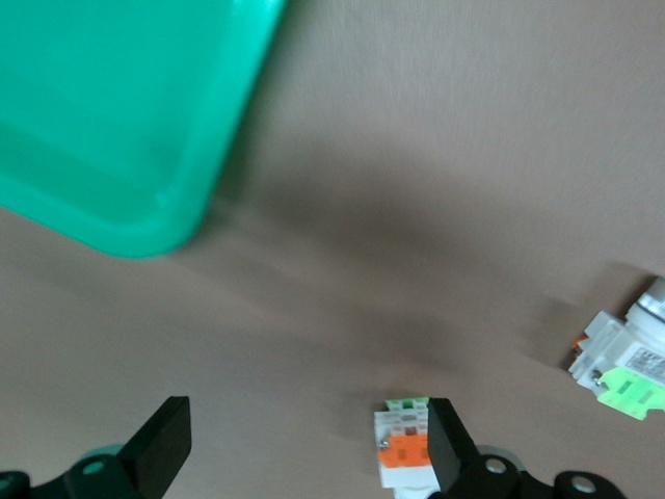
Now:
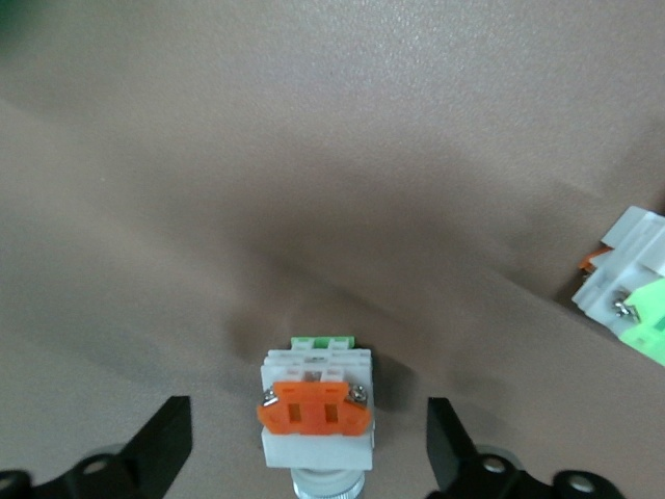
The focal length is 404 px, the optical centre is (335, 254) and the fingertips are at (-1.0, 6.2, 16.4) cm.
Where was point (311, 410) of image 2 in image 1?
[412, 452]
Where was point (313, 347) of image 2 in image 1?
[403, 408]
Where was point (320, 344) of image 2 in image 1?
[407, 405]
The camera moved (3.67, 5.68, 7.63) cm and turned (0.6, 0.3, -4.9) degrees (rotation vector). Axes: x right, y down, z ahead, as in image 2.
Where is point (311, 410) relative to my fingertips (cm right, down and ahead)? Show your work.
In image 1: (412, 452)
Lens distortion: small
Without the rotation = (412, 452) rotated by (-0.6, -0.3, 4.9) degrees = (393, 463)
Disparity in x = 393 - 311 = 82 px
Pixels from centre = 393 - 335 = 58 px
Depth = (focal length * move right - pixels from centre * move ahead) / disparity = (404 * 3.67 - 58 * 7.63) / 82 = (1482.68 - 442.54) / 82 = 1040.14 / 82 = 12.7 cm
Right of the camera = (x - centre x) * depth / focal length = (311 - 335) * 12.7 / 404 = -0.8 cm
Down from the camera = (y - centre y) * depth / focal length = (410 - 254) * 12.7 / 404 = 4.9 cm
From the fingertips = (right, down, depth) - fingertips = (-0.8, 4.9, 12.7) - (-1.0, 6.2, 16.4) = (0.2, -1.3, -3.7) cm
Would closing now pinch that exact spot? maybe
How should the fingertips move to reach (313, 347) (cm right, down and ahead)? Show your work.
In image 1: (403, 408)
Lens distortion: small
Without the rotation = (403, 408) rotated by (-0.6, -0.3, 4.9) degrees = (387, 418)
Disparity in x = 387 - 313 = 74 px
Pixels from centre = 387 - 335 = 52 px
Depth = (focal length * move right - pixels from centre * move ahead) / disparity = (404 * 3.67 - 52 * 7.63) / 74 = (1482.68 - 396.76) / 74 = 1085.92 / 74 = 14.7 cm
Right of the camera = (x - centre x) * depth / focal length = (313 - 335) * 14.7 / 404 = -0.8 cm
Down from the camera = (y - centre y) * depth / focal length = (347 - 254) * 14.7 / 404 = 3.4 cm
From the fingertips = (right, down, depth) - fingertips = (-0.8, 3.4, 14.7) - (-1.0, 6.2, 16.4) = (0.2, -2.8, -1.7) cm
Would closing now pinch that exact spot? no
